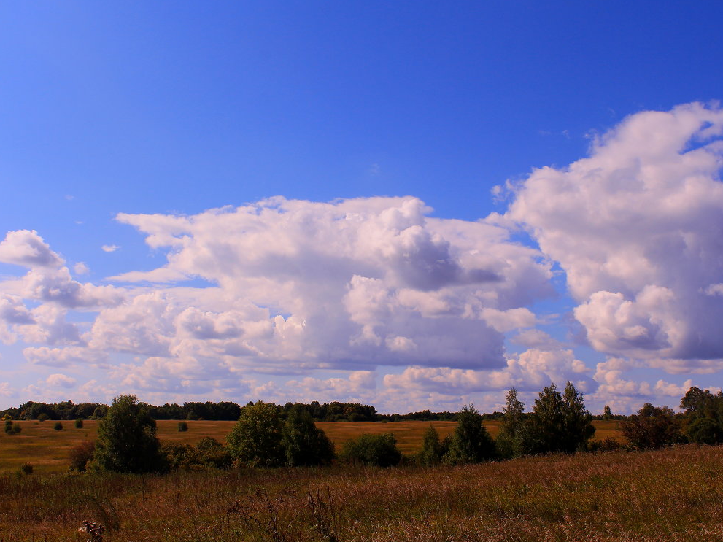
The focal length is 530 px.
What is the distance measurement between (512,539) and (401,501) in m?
3.42

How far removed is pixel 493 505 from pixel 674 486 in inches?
146

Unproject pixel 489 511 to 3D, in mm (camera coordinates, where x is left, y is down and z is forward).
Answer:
(-2142, 4052, 8843)

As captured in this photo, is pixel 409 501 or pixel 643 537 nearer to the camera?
pixel 643 537

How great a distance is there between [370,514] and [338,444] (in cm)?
6133

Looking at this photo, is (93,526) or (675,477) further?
(675,477)

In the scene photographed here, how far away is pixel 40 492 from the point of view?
17.2 metres

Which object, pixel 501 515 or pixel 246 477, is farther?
pixel 246 477

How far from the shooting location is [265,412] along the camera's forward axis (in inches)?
1728

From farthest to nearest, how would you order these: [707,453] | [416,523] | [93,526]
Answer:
1. [707,453]
2. [416,523]
3. [93,526]

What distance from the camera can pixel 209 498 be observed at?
13.2 metres

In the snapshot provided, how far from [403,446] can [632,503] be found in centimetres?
6614

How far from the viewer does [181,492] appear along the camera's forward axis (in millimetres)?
14960

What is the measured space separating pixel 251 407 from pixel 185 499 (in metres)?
31.5

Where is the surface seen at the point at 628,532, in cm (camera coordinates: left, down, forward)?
(-362, 356, 711)

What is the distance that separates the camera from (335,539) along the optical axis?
7.70m

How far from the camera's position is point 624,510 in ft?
28.1

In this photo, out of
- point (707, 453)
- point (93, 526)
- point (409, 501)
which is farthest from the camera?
point (707, 453)

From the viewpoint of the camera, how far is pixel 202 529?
9.30 metres

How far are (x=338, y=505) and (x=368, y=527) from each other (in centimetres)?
178

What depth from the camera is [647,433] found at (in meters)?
41.7

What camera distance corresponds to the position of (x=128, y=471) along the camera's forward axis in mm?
35917

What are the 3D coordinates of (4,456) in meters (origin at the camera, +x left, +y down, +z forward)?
(40.56, 21.14, 60.76)
